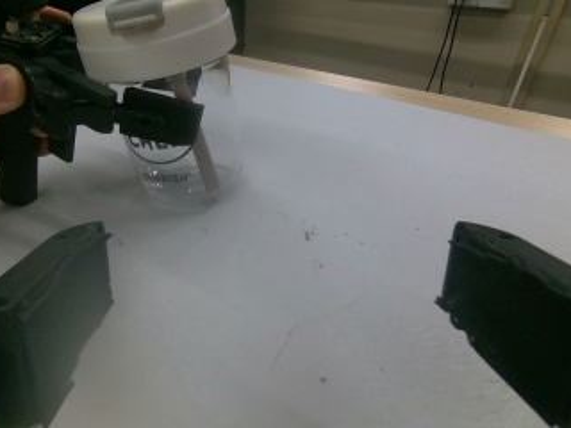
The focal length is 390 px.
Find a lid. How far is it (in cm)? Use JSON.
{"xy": [147, 40], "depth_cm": 17.0}
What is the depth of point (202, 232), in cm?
22.4
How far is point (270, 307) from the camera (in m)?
0.18
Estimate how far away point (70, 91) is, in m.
0.17
